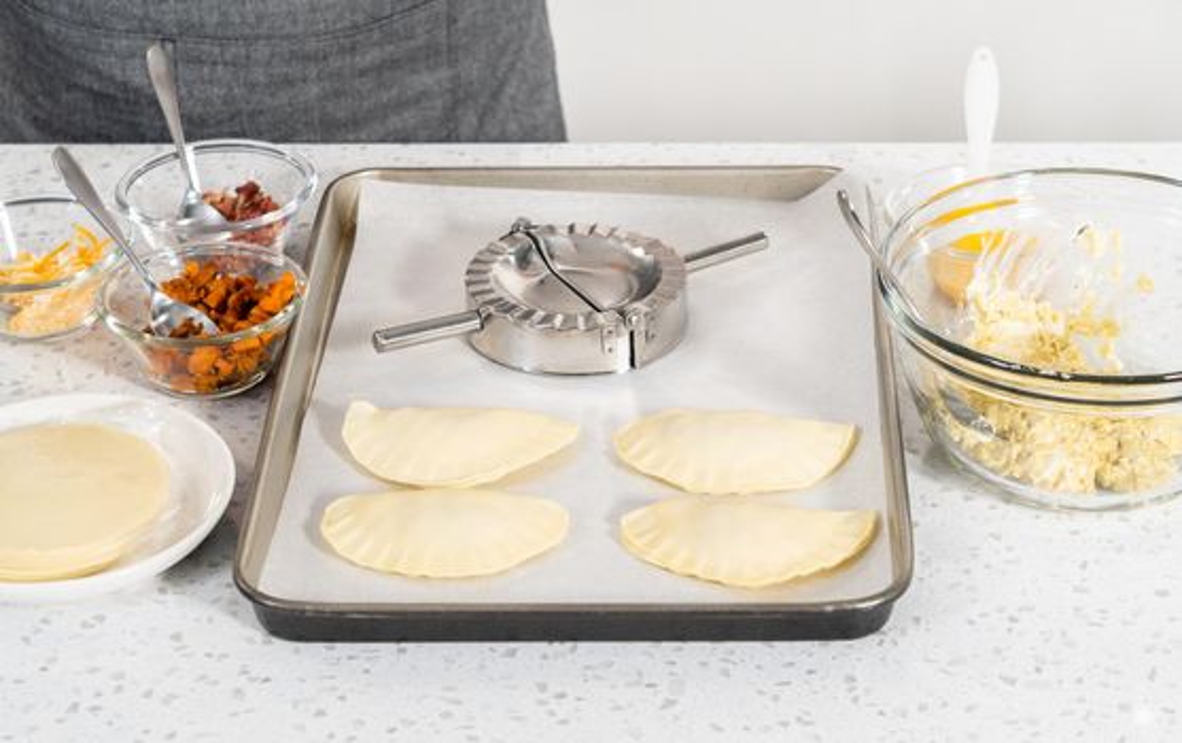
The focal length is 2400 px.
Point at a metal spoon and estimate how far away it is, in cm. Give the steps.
Position in the image: (102, 215)
Edges: (54, 149), (206, 334)
Size in pixels = √((206 − 54)² + (334 − 149)²) = 239 px
Physical size ≈ 12.8 cm
Depth = focal length × physical size / size in pixels = 2400 × 12.8 / 239 = 128.5 cm
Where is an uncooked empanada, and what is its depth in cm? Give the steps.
Position in the image: (442, 531)
Edges: (321, 531), (565, 529)
Size in pixels = √((565 − 321)² + (531 − 529)²) = 244 px
Physical size ≈ 11.7 cm
Depth = focal length × physical size / size in pixels = 2400 × 11.7 / 244 = 115.1 cm
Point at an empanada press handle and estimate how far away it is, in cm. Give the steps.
Position in the image: (427, 330)
Edges: (374, 342), (480, 319)
Size in pixels = √((480 − 374)² + (342 − 319)²) = 108 px
Physical size ≈ 5.8 cm
Depth = focal length × physical size / size in pixels = 2400 × 5.8 / 108 = 128.9 cm
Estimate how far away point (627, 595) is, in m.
1.128
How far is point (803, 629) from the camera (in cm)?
111.1
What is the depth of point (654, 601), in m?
1.122
